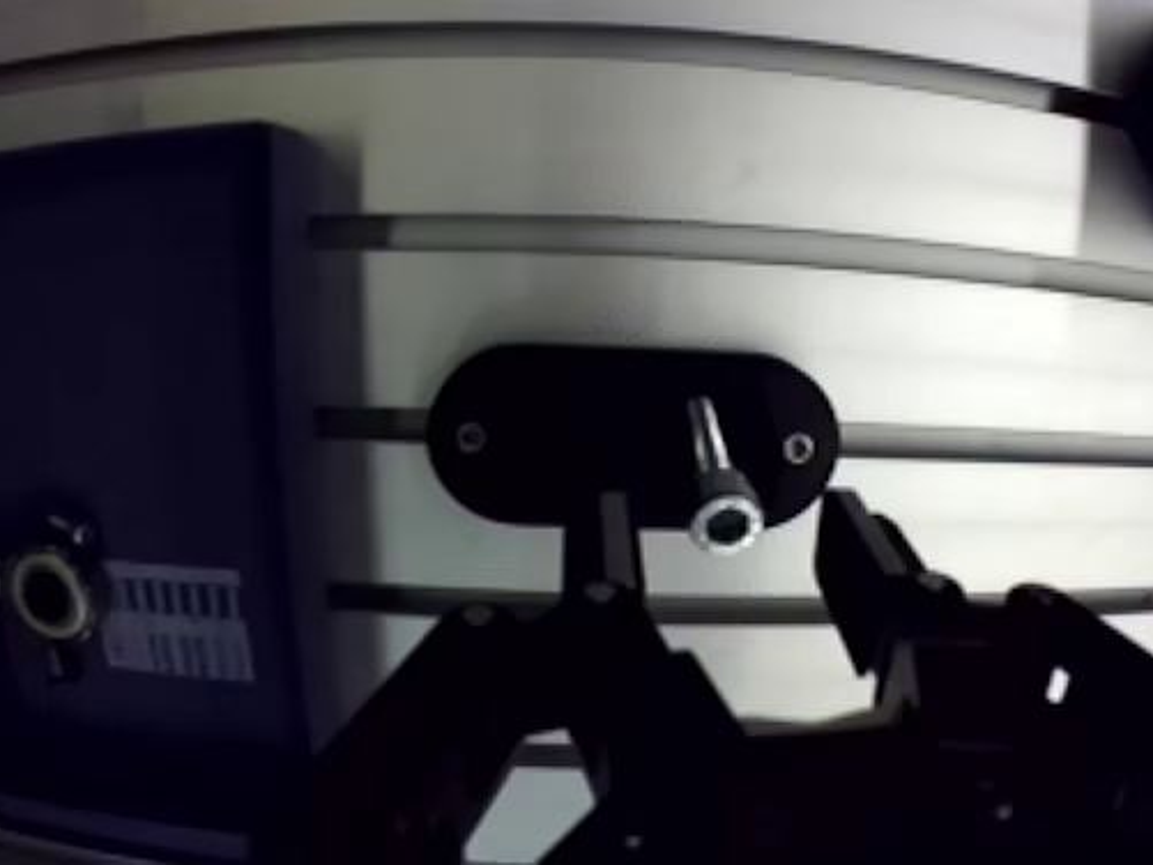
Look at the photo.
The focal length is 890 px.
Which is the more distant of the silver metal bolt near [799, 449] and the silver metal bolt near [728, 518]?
the silver metal bolt near [799, 449]
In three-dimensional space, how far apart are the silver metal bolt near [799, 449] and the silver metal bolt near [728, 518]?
Close to 4.9cm.
